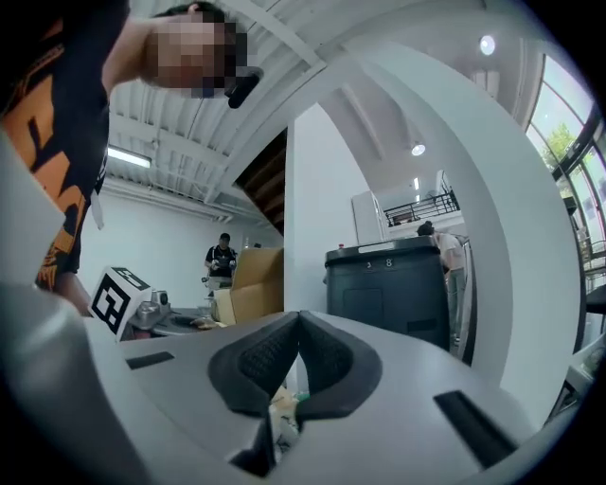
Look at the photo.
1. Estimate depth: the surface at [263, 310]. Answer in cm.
About 83.3 centimetres
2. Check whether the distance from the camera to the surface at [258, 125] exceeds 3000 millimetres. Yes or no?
No
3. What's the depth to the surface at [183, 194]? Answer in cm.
About 253.1 centimetres
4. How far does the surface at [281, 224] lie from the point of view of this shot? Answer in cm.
About 264.6 centimetres
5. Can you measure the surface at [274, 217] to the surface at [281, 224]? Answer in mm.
About 200 millimetres
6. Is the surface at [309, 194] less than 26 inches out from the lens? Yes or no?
No
